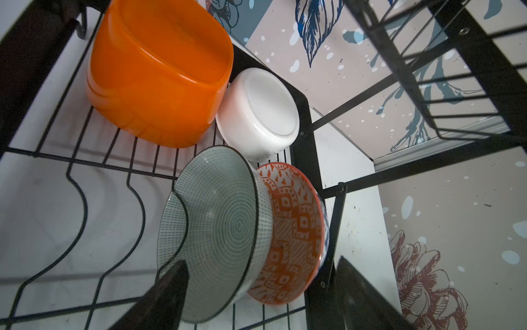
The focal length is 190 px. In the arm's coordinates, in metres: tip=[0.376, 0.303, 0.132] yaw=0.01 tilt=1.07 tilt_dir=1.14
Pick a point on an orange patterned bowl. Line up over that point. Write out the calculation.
Orange patterned bowl: pixel (294, 228)
Where the gripper would land: (254, 268)
Gap right in the picture ~ 0.065 m
Gap up in the picture ~ 0.026 m
Picture right, in the arm's axes = (cos(yaw), sin(yaw)) = (cos(0.01), sin(0.01)) = (1.000, 0.010)
Picture up, in the arm's axes = (-sin(yaw), cos(yaw)) = (-0.010, 1.000)
Move = gap right * picture right + gap up * picture up = 0.065 * (1.000, 0.010) + 0.026 * (-0.010, 1.000) = (0.065, 0.027) m
Goal = tip + move = (0.376, 0.303) + (0.065, 0.027) = (0.441, 0.330) m
Distance to move = sqrt(0.065**2 + 0.027**2) = 0.070 m
Lined up already (within 0.02 m)? 0.070 >= 0.02, so no
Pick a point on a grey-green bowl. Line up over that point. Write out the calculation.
Grey-green bowl: pixel (216, 228)
Where the gripper would land: (254, 268)
Gap right in the picture ~ 0.009 m (measured in the arm's xy plane; from this camera angle, the point appears left of the landing spot)
Gap up in the picture ~ 0.026 m
Picture right, in the arm's axes = (cos(yaw), sin(yaw)) = (cos(0.01), sin(0.01)) = (1.000, 0.010)
Picture up, in the arm's axes = (-sin(yaw), cos(yaw)) = (-0.010, 1.000)
Move = gap right * picture right + gap up * picture up = 0.009 * (1.000, 0.010) + 0.026 * (-0.010, 1.000) = (0.009, 0.026) m
Goal = tip + move = (0.376, 0.303) + (0.009, 0.026) = (0.385, 0.329) m
Distance to move = sqrt(0.009**2 + 0.026**2) = 0.028 m
Lined up already (within 0.02 m)? 0.028 >= 0.02, so no
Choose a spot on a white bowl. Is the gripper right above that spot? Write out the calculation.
White bowl: pixel (265, 114)
Where the gripper would land: (254, 268)
Gap right in the picture ~ 0.043 m
Gap up in the picture ~ 0.142 m
Picture right, in the arm's axes = (cos(yaw), sin(yaw)) = (cos(0.01), sin(0.01)) = (1.000, 0.010)
Picture up, in the arm's axes = (-sin(yaw), cos(yaw)) = (-0.010, 1.000)
Move = gap right * picture right + gap up * picture up = 0.043 * (1.000, 0.010) + 0.142 * (-0.010, 1.000) = (0.042, 0.142) m
Goal = tip + move = (0.376, 0.303) + (0.042, 0.142) = (0.418, 0.445) m
Distance to move = sqrt(0.042**2 + 0.142**2) = 0.148 m
Lined up (within 0.02 m)? 0.148 >= 0.02, so no
